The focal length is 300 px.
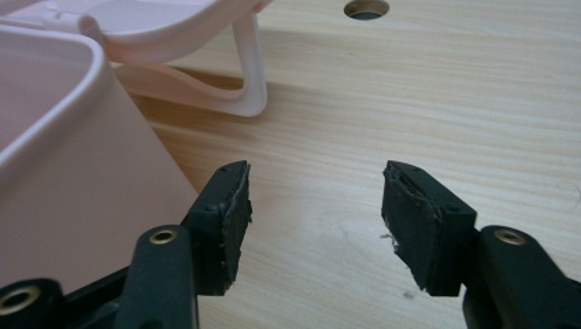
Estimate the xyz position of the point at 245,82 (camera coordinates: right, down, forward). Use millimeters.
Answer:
(-31, -57, 210)

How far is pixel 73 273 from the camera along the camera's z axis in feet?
0.273

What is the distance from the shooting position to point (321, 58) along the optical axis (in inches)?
11.31

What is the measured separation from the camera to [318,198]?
19.9cm

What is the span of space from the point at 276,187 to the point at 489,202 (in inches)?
5.32

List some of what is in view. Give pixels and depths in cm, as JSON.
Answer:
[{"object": "box wall", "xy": [62, 170], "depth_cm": 8.9}]

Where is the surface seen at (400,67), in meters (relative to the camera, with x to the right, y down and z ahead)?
(0.098, -0.085, 0.263)

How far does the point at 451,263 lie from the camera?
71 millimetres

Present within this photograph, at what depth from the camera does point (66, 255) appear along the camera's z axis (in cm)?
8.0

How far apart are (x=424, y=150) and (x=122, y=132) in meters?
0.186

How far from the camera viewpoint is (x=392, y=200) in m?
0.094

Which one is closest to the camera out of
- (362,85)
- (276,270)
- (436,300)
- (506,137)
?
(436,300)

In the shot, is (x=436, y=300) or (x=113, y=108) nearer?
(x=113, y=108)

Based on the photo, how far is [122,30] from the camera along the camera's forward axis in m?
0.118

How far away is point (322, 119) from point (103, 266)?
0.600 ft

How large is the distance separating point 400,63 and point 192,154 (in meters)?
0.197

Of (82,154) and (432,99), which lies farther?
(432,99)

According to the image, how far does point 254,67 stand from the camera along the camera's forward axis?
19.9cm
